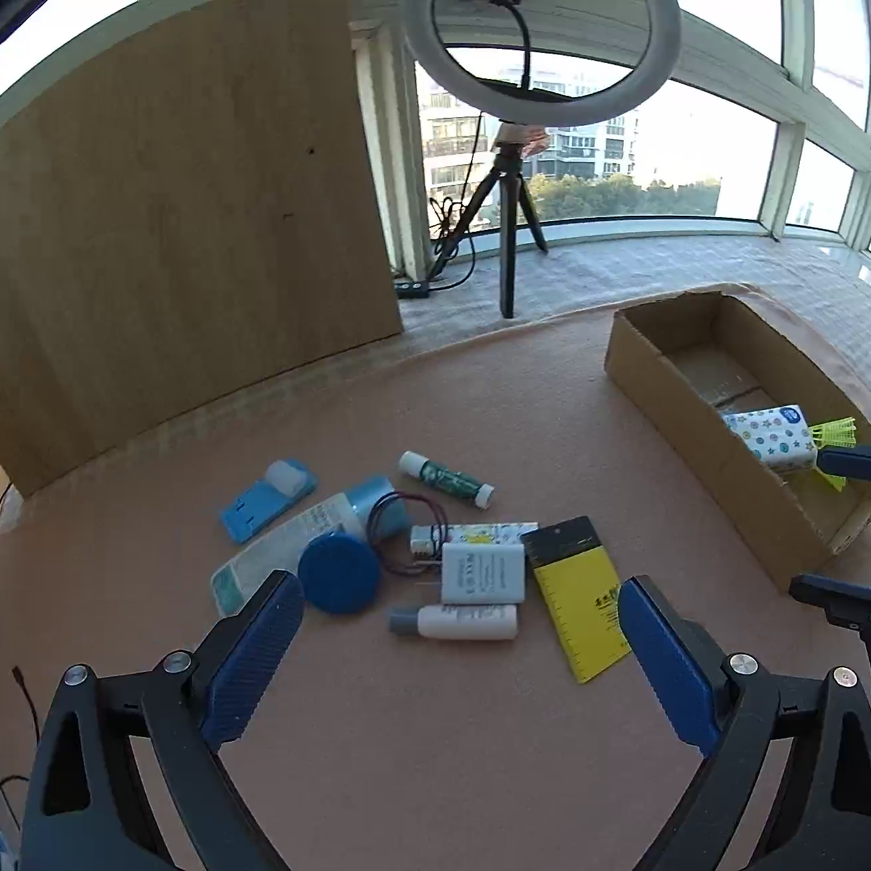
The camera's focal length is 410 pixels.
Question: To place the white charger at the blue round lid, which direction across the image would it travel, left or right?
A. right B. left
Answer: B

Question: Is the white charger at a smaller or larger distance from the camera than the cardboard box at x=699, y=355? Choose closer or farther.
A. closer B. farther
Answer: A

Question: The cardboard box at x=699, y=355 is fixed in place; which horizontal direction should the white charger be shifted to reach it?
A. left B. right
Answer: B

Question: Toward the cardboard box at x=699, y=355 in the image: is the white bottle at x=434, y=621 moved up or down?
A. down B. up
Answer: B

